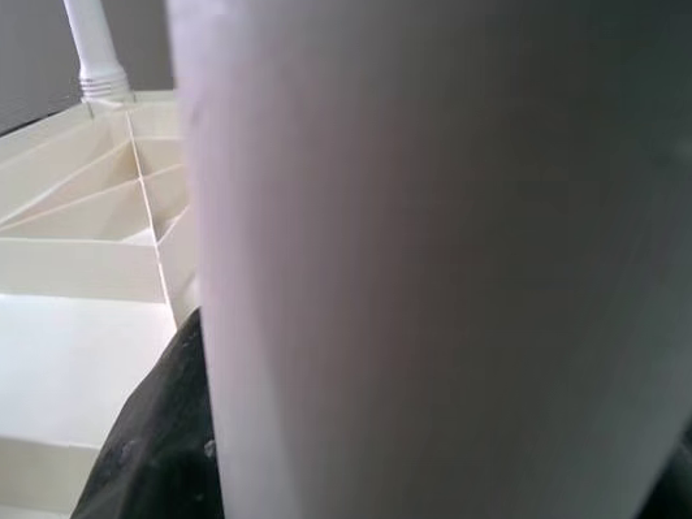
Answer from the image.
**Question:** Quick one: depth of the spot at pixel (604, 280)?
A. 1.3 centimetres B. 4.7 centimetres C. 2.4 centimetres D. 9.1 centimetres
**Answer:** B.

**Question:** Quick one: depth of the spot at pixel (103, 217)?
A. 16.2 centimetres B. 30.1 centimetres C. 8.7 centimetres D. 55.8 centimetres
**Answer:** B.

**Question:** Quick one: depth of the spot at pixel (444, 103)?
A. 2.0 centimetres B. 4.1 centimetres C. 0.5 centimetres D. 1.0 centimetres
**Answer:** B.

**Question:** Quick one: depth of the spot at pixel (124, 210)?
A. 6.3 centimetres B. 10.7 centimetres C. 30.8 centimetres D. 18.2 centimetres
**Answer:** C.

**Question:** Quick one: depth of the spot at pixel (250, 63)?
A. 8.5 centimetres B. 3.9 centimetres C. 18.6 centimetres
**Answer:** B.

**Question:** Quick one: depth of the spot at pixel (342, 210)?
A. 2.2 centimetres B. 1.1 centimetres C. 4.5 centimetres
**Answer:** C.

